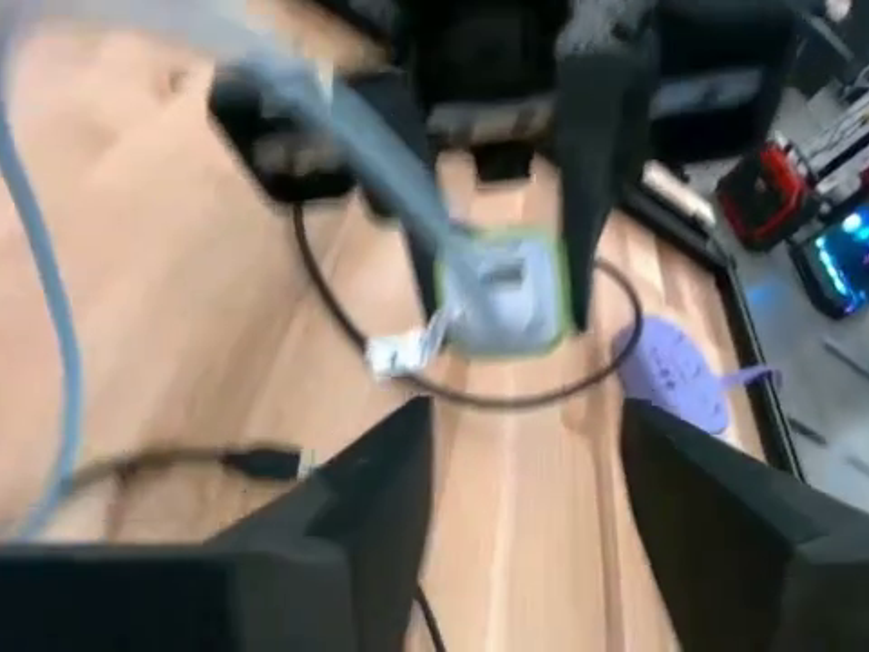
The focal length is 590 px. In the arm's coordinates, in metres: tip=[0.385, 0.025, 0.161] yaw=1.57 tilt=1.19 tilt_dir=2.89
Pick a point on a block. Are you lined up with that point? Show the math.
Block: at (506, 292)
Spot straight below the gripper: (253, 651)
Error right in the image ≈ 0.000 m
Error up in the image ≈ 0.041 m
Image right, in the arm's axes = (cos(yaw), sin(yaw)) = (cos(1.57), sin(1.57)) = (0.001, 1.000)
Image up, in the arm's axes = (-sin(yaw), cos(yaw)) = (-1.000, 0.001)
Move = error right × image right + error up × image up = 0.000 × (0.001, 1.000) + 0.041 × (-1.000, 0.001) = (-0.041, 0.000) m
Goal = tip + move = (0.385, 0.025) + (-0.041, 0.000) = (0.344, 0.025) m
Length of the move = √((-0.041)² + 0.000²) = 0.041 m
Lined up (within 0.02 m)? 0.041 ≥ 0.02, so no
